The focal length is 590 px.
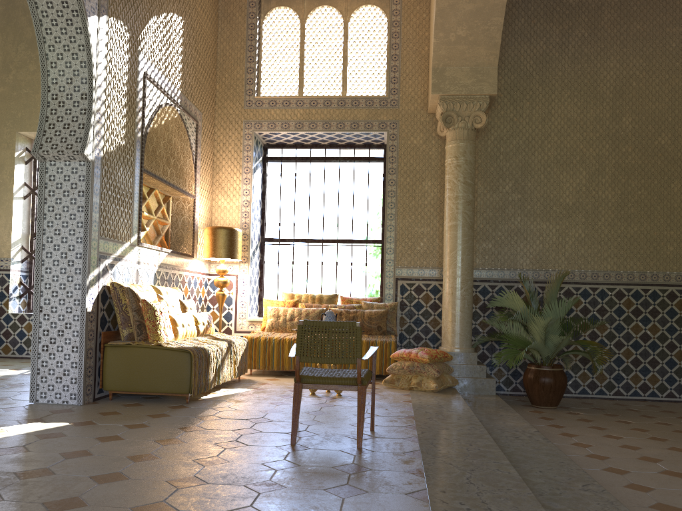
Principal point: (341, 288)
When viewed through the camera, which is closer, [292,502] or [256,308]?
[292,502]

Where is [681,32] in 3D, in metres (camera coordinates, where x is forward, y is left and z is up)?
(11.73, -6.78, 5.09)

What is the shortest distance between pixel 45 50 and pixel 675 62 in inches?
446

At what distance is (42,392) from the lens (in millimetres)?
7479

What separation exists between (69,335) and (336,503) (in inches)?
193

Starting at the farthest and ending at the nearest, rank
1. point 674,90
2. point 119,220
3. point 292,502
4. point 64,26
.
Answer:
point 674,90
point 119,220
point 64,26
point 292,502

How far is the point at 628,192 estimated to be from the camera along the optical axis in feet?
38.5

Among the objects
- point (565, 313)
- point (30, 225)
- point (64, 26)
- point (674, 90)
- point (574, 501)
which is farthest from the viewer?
point (30, 225)

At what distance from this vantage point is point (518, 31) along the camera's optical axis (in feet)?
39.5

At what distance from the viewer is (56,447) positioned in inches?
210

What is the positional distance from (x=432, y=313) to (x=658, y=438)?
4.87 metres

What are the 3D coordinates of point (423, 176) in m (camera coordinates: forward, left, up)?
(12.11, -1.69, 2.30)

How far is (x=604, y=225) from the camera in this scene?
38.5 ft

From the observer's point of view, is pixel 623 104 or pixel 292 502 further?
pixel 623 104

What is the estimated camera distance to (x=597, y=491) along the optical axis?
509cm

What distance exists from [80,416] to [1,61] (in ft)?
33.2

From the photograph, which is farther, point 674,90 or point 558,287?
point 674,90

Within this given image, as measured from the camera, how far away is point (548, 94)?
11928 millimetres

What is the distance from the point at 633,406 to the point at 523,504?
310 inches

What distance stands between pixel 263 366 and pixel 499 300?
4522 millimetres

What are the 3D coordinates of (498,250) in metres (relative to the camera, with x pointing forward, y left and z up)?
(11.93, -3.19, 0.77)

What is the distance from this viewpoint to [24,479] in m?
4.39

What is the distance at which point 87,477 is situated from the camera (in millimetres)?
4472
